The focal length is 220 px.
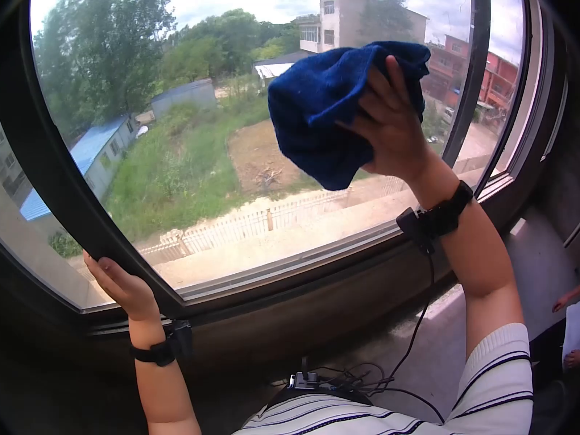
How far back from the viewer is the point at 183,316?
1.258 ft

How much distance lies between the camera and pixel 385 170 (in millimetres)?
234

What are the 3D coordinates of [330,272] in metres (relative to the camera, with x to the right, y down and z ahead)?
(0.084, 0.113, 0.447)

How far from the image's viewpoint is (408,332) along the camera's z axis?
1329mm

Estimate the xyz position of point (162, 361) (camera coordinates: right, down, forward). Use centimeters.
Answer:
(-18.6, 21.5, 24.0)

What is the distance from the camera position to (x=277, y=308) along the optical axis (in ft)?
1.613

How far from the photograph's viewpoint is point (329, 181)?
214 millimetres

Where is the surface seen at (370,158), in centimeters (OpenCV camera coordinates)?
(8.4, -6.1, 21.7)

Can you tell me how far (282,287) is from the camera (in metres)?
0.420

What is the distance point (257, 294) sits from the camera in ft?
1.347

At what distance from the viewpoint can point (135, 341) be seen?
0.768ft

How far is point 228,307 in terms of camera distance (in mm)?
406
